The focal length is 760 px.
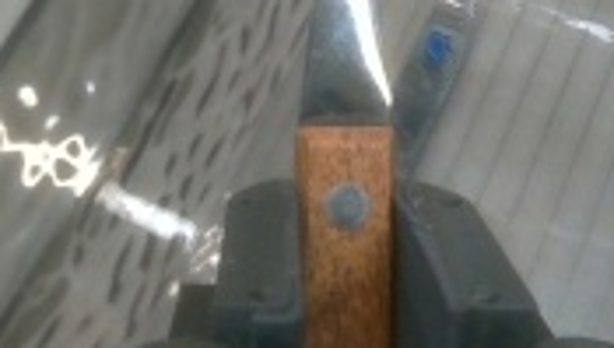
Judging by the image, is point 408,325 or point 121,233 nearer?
point 408,325

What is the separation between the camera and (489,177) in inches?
8.79

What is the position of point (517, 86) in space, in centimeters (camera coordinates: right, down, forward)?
(6.4, -2.6, 23.5)

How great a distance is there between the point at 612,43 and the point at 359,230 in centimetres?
18.1

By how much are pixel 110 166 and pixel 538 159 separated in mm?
129

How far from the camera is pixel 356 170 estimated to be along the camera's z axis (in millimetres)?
89

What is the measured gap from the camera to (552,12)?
9.62 inches

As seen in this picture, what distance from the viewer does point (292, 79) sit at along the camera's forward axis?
24.1 centimetres

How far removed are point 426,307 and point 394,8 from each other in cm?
18.2

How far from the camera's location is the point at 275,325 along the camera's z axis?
0.072m

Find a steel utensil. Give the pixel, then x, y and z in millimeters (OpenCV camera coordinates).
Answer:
(342,86), at (4, -10, 92)

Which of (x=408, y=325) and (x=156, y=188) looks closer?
(x=408, y=325)

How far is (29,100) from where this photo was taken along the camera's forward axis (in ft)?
0.571

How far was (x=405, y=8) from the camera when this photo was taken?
0.248 meters

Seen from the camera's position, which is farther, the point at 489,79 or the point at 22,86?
the point at 489,79

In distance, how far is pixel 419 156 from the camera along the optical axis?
8.92 inches

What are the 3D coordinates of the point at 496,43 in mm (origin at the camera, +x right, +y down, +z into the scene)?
(59, -40, 241)
